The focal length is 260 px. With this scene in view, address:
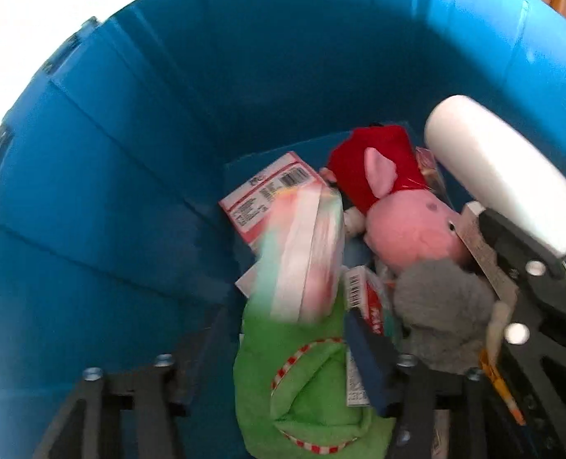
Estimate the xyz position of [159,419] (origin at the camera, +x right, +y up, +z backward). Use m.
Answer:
(-0.031, -0.046, -0.044)

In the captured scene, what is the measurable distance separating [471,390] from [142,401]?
9.7cm

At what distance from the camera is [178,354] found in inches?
2.87

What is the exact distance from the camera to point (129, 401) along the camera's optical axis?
0.172 ft

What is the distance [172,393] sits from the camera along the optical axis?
5.7 centimetres

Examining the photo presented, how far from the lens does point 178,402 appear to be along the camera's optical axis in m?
0.054

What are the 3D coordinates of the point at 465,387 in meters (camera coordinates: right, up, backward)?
(0.058, -0.049, -0.053)

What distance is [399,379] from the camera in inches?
2.54

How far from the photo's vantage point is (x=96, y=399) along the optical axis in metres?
0.045

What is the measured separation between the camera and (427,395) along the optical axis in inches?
2.03

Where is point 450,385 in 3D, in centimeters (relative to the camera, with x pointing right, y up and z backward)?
(5.4, -4.9, -5.6)

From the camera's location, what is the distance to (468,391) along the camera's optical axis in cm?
5.0

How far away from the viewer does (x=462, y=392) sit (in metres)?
0.053
